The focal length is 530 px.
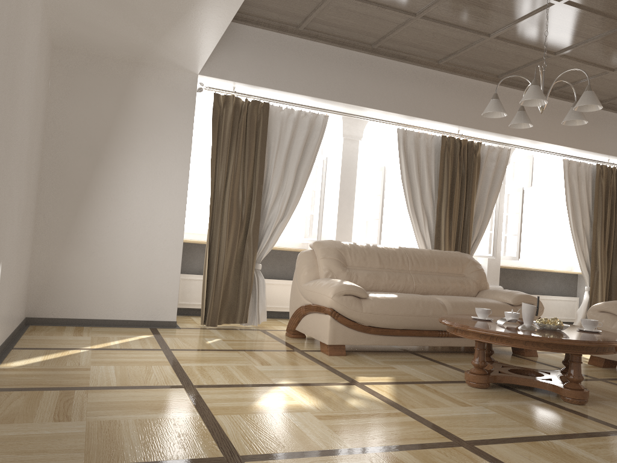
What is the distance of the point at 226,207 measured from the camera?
198 inches

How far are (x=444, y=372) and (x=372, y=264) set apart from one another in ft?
4.43

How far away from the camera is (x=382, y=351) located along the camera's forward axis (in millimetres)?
4396

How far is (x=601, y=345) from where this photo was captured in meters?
2.99

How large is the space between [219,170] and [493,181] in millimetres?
3311

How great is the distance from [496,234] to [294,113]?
2.96m

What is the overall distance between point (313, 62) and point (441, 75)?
1.51m

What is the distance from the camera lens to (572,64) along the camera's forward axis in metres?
5.49

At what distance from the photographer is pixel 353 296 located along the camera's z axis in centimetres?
413

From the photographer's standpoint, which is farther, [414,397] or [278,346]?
[278,346]

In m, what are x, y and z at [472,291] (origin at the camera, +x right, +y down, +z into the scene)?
(1.57, 0.57, 5.12)

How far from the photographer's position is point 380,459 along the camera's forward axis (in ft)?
6.64

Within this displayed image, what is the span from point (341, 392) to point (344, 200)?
3.28 meters

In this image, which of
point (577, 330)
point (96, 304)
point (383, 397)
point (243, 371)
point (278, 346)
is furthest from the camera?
point (96, 304)

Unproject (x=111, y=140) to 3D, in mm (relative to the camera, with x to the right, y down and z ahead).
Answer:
(-1690, -784, 4589)

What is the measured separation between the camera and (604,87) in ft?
19.9

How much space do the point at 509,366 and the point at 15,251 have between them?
133 inches

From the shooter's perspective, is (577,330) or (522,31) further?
(522,31)

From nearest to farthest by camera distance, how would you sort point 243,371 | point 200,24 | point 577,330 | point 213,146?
point 243,371 → point 577,330 → point 200,24 → point 213,146

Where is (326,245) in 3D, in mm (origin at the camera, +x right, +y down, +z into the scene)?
(165, 122, 4805)

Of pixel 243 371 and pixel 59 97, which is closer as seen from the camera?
pixel 243 371

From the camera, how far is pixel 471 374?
3.34 metres

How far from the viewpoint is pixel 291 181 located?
535 centimetres
